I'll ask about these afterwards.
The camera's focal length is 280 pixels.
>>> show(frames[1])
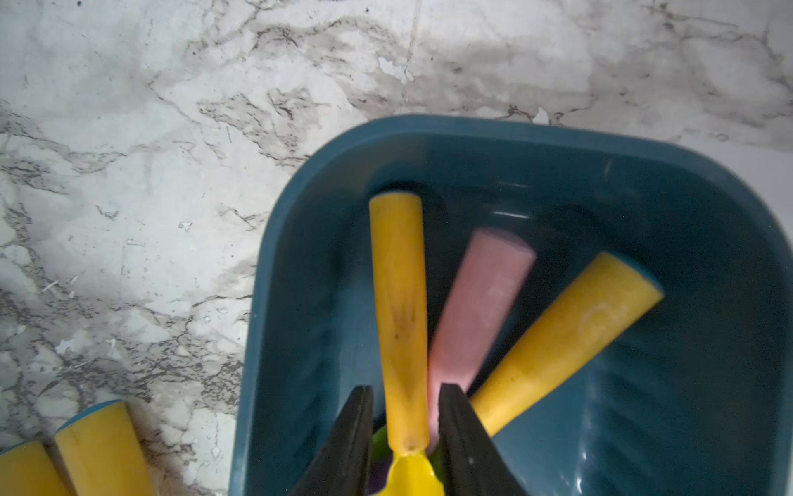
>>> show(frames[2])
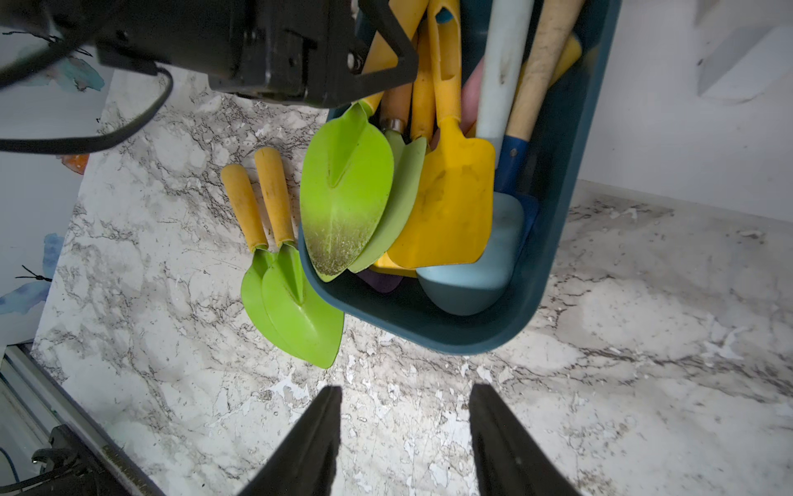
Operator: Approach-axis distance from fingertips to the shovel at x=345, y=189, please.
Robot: 94 millimeters
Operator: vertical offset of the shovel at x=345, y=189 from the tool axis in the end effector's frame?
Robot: Up by 44 millimeters
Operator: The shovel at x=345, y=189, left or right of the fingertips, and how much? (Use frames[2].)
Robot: Left by 31 millimeters
